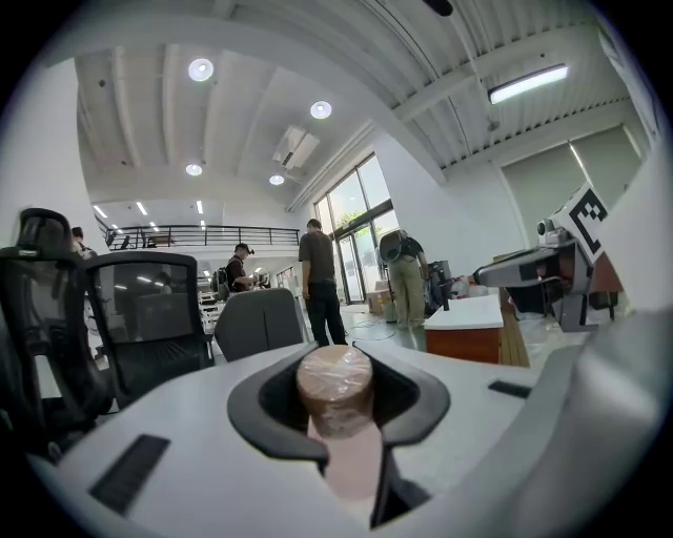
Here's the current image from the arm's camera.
> From the camera's point of view, is the spot at column 376, row 202 or the spot at column 337, row 208 farther away?
spot at column 337, row 208
> Which of these is closer to the viewer: the spot at column 396, row 143 or the spot at column 341, row 249?
spot at column 396, row 143
> How far away does the spot at column 225, row 146 sit from the point where this was shot? Measure in centimeters. Roughly is fine.
392
> The spot at column 365, row 135 closer than 170 cm to the lens?
No.
> Can you tell how far the spot at column 482, row 241 is from the camera? Measure in centimeters. Roughly is fine.
230
> Distance of the spot at column 482, row 241 relative to the spot at column 225, row 146? Measure in centimeters. Roughly is fine.
751
